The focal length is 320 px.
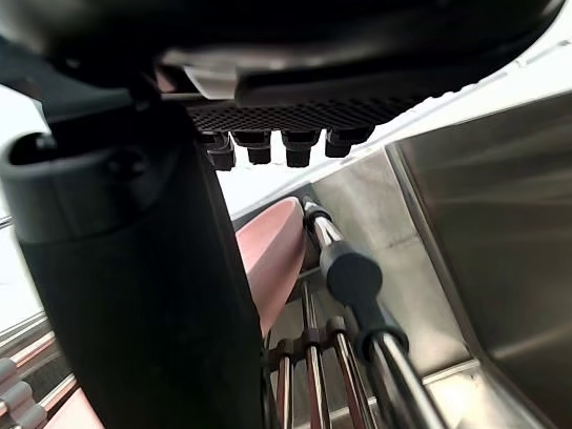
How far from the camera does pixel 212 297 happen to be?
2.33 inches

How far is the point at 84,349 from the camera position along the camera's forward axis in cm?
5.0

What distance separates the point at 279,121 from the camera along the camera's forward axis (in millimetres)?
78

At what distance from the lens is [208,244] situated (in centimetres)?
5.9

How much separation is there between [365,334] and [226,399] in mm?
41

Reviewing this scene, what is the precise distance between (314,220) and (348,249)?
52 mm

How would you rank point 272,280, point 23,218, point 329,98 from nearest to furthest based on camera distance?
point 23,218 → point 329,98 → point 272,280

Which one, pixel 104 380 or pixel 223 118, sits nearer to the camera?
pixel 104 380

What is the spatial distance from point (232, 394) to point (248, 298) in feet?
0.063

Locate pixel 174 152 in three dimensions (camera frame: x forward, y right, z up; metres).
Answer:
(0.056, -0.020, 0.011)

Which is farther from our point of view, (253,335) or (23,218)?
(253,335)

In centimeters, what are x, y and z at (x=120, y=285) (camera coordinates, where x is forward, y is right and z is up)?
(4.9, -2.6, -1.1)

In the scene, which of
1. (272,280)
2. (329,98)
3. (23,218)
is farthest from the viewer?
(272,280)

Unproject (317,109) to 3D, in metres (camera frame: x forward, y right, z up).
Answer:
(0.071, 0.007, 0.023)

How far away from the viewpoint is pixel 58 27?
4.6cm

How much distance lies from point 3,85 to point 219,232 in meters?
0.042

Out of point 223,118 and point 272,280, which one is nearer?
point 223,118

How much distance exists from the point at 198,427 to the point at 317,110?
0.069 meters

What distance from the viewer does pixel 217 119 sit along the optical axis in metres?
0.074

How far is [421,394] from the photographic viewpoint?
6.1 cm

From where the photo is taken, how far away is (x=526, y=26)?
5.5 cm

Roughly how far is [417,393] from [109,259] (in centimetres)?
6.1

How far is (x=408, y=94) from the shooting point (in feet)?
0.212
